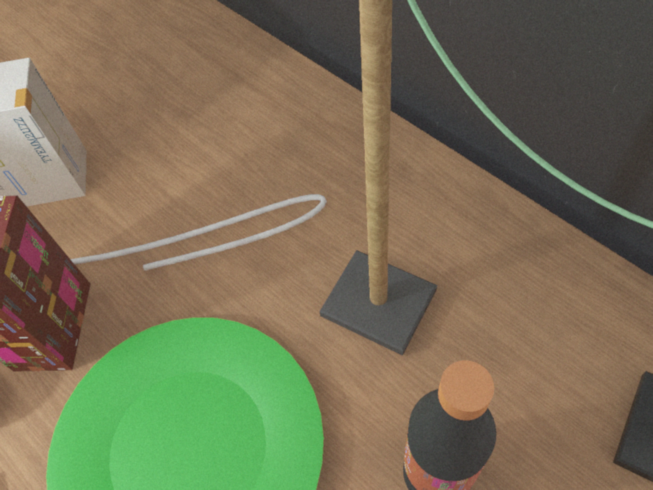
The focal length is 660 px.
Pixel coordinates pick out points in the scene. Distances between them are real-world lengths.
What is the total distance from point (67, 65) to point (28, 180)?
0.23 m

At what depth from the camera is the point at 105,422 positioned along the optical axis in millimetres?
608

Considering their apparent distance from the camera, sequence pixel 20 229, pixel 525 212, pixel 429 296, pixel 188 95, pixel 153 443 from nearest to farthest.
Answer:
pixel 20 229
pixel 153 443
pixel 429 296
pixel 525 212
pixel 188 95

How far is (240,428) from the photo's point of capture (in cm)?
59.9

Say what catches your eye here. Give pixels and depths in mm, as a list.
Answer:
- bottle (451, 431): 404 mm
- box (37, 140): 665 mm

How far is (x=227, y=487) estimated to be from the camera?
0.57 metres

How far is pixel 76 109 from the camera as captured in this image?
824mm

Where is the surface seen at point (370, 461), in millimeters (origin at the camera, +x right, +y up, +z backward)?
(39, -191, -580)

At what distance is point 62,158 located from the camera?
2.297ft

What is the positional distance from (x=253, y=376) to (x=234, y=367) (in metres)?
0.02

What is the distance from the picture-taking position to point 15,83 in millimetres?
642

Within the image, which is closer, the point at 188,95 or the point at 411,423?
the point at 411,423

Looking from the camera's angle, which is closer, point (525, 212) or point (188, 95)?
point (525, 212)

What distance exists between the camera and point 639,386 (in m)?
0.59

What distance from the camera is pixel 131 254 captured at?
70.9 centimetres

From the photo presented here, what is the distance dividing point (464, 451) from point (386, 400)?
18.9 centimetres

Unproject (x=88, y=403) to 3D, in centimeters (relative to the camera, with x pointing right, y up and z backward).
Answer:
(-22.2, -14.8, -61.4)

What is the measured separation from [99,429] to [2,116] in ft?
1.02
